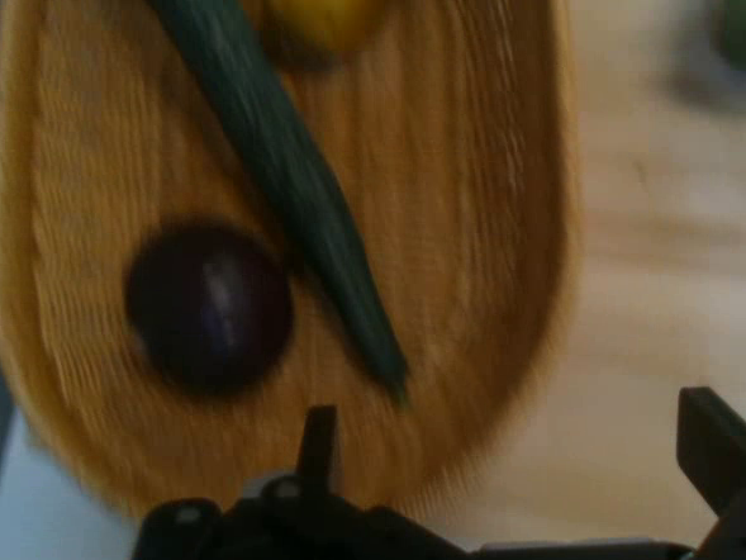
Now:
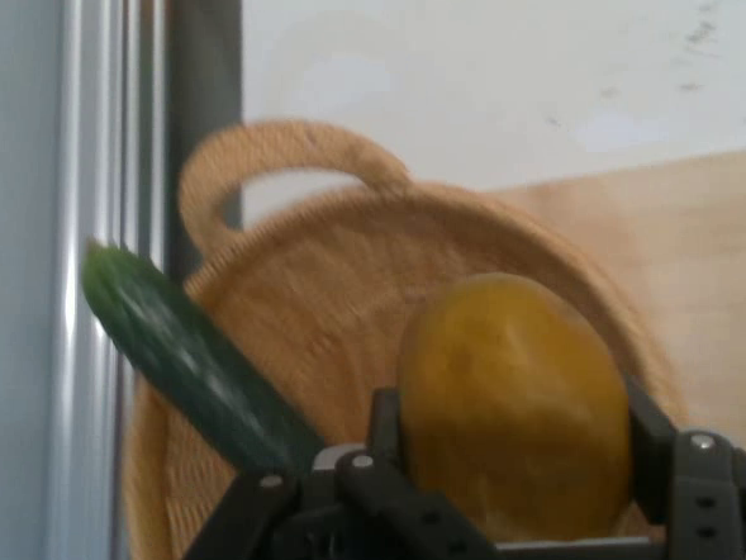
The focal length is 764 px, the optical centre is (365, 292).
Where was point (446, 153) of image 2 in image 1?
out of view
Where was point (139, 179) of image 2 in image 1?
out of view
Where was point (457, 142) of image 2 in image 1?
out of view
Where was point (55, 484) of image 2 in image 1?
out of view
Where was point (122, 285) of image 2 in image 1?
out of view
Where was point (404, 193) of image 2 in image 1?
out of view
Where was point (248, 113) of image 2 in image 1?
out of view
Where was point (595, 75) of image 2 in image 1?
out of view
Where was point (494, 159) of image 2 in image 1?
out of view
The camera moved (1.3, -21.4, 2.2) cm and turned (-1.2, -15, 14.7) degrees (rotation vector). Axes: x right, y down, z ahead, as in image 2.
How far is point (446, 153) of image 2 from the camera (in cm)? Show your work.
Same point in image 1: out of view, so can't triangulate
Depth by eye ≈ 40.9 cm
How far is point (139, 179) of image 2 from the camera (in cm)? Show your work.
Same point in image 1: out of view, so can't triangulate
Depth by eye ≈ 55.2 cm
